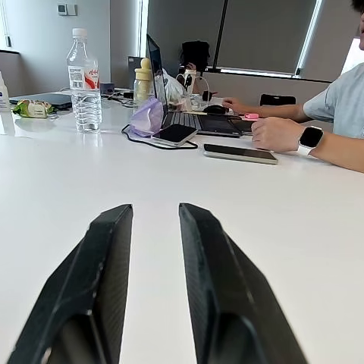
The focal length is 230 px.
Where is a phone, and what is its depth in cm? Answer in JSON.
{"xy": [240, 154], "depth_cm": 53.0}
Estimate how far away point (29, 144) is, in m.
0.494
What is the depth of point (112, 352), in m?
0.063
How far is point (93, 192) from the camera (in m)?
0.335
